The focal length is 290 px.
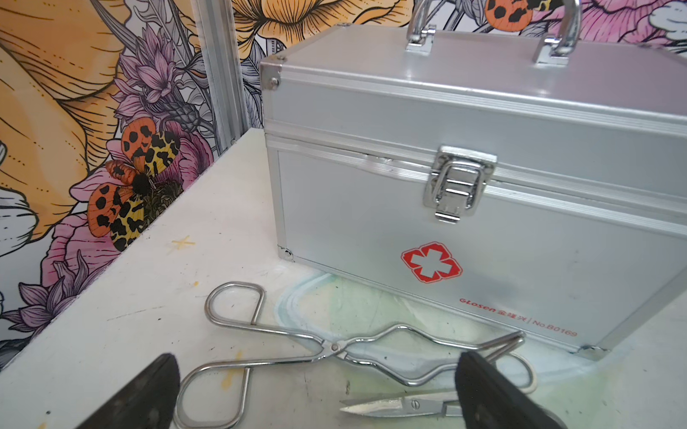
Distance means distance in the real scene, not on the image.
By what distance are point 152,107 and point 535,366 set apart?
1.453ft

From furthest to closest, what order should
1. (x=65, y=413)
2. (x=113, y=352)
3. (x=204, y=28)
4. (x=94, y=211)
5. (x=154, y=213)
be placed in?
(x=204, y=28), (x=154, y=213), (x=94, y=211), (x=113, y=352), (x=65, y=413)

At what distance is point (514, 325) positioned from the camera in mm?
221

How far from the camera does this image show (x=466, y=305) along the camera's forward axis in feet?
0.73

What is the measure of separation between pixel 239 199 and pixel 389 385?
0.24 metres

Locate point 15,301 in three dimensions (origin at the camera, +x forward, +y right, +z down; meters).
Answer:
(0.221, -0.279, 0.069)

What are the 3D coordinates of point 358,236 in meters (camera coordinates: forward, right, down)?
(0.217, 0.010, 0.016)

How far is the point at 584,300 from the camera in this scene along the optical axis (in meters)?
0.19

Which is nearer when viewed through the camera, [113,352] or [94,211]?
[113,352]

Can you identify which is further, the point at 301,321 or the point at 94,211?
the point at 94,211

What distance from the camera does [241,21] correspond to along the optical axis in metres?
0.41

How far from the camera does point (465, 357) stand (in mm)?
99

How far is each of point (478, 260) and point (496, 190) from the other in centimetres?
5.1

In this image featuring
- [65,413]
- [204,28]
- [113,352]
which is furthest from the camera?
[204,28]

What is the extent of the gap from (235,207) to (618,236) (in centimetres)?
30.9

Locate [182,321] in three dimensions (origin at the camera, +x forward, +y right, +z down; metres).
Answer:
(0.214, -0.126, 0.077)

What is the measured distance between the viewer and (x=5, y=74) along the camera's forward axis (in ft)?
0.63

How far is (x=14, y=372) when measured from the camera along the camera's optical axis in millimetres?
176

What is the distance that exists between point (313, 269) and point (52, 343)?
0.20 metres

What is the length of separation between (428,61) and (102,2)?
309mm

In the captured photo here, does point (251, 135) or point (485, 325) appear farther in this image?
point (251, 135)

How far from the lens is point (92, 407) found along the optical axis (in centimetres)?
16.8

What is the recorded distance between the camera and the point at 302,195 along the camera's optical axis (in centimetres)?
21.1
